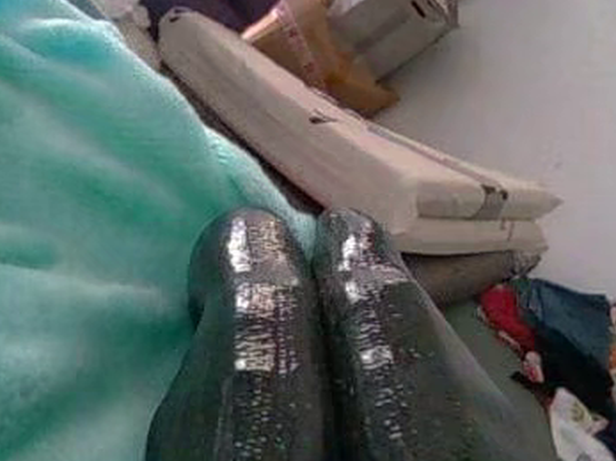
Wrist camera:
From where the camera is, is the spot at column 252, row 357 the more distant one compared to the spot at column 228, row 238? (Y/N)
Answer: N.
Is the camera more than 89 mm away from the spot at column 260, row 330? (Y/N)
Answer: N.
quick check: the spot at column 441, row 350 or the spot at column 119, row 334 closer to cam?
Answer: The spot at column 441, row 350.
distance camera the spot at column 103, row 254
A rough figure will do.
Answer: About 104 mm.
what depth is the spot at column 112, row 424 at
A rough figure will do.
Answer: About 85 mm.
